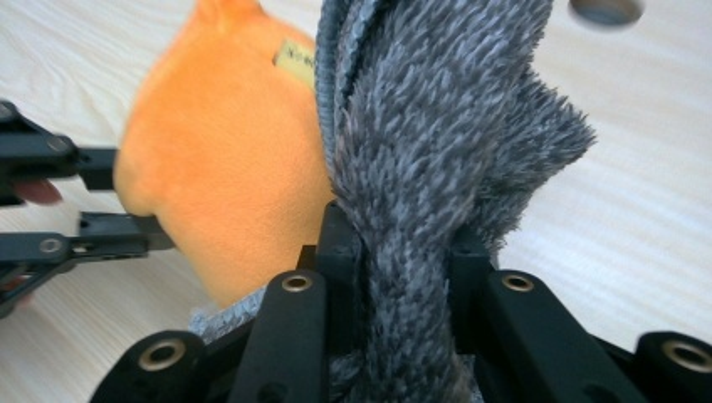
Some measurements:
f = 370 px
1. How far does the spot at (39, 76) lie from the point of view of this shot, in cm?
30 cm
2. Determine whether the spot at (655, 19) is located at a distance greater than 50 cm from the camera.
Nope
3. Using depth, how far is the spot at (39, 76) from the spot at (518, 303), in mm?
390 mm
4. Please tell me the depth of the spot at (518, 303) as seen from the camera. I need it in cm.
7 cm
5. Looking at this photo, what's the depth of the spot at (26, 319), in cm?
21 cm
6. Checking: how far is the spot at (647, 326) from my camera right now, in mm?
174 mm
